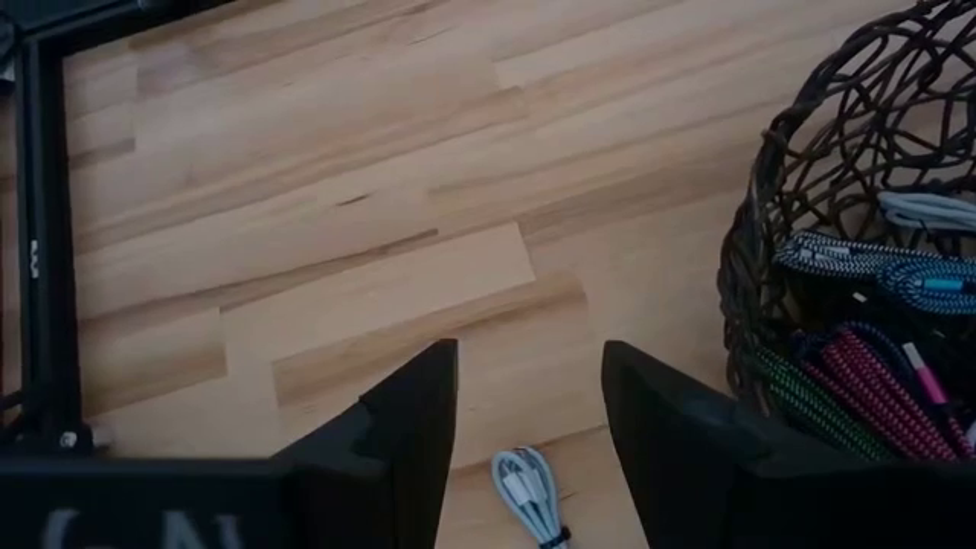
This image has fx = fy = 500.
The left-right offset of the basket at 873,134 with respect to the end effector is 0.227 m to the right.
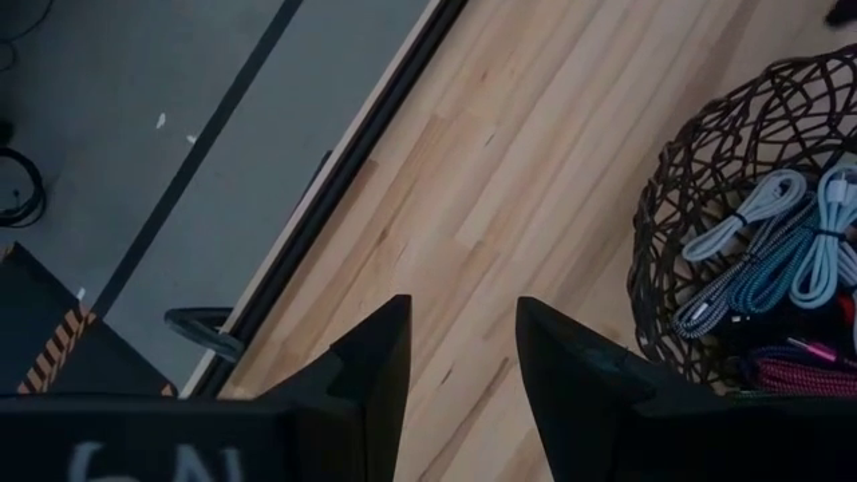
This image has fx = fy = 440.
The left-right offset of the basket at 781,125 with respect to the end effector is 0.308 m to the right.
